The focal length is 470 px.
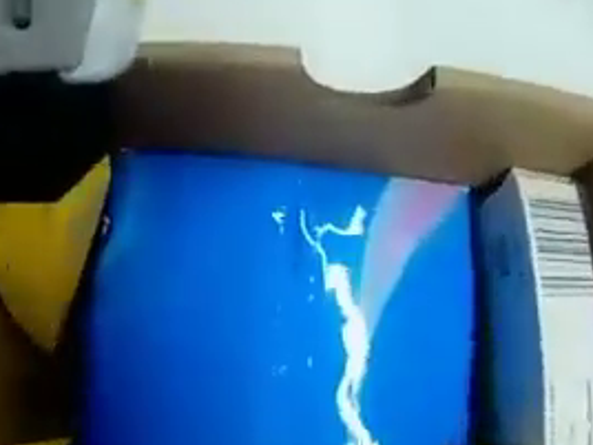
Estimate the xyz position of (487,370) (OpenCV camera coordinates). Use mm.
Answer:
(49, 37, 107)

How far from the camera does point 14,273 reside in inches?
3.03

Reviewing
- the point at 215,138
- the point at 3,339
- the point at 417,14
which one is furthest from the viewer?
the point at 417,14

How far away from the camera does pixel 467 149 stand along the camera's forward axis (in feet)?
0.370

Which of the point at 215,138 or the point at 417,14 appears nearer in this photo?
the point at 215,138

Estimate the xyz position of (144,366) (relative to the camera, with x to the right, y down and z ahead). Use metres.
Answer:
(-0.032, 0.030, 0.092)

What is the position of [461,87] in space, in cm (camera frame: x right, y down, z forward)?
(3.6, -3.0, 9.5)

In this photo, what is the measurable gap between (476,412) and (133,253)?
0.090 m

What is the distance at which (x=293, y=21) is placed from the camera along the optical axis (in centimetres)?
21.4

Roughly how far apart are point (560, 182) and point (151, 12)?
0.193 metres

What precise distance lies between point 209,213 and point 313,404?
1.91 inches

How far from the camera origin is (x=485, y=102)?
0.322 ft

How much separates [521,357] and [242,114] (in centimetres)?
8.9

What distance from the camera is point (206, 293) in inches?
3.90

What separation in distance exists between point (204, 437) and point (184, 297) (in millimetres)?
30

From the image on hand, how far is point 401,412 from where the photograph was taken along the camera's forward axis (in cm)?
9.6

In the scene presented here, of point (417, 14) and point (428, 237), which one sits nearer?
point (428, 237)

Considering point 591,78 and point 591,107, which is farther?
point 591,78

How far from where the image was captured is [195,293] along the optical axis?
0.099 metres

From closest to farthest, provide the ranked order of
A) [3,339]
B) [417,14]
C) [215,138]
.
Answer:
1. [3,339]
2. [215,138]
3. [417,14]

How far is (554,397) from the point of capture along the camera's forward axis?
3.77 inches

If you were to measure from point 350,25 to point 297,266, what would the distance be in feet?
0.526

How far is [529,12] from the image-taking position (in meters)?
0.255
